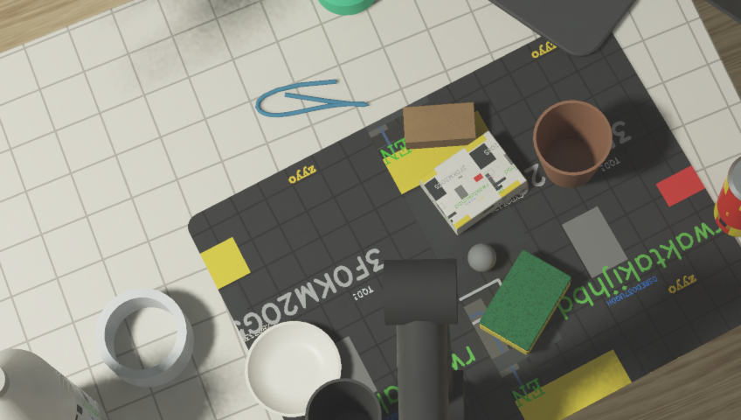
Q: Distance of the sponge at (525, 302) relative to the bowl at (290, 367)?
A: 25 centimeters
Q: distance camera the sponge at (525, 302)
A: 191 centimeters
Q: For the log: distance between the box at (439, 125) and the point at (301, 325)?
A: 26 centimeters
Q: Looking at this photo, what's the depth of the bowl at (290, 367)?
A: 194 centimeters
Q: How far is the point at (172, 340) from me, looking through this camera?
A: 196 centimeters
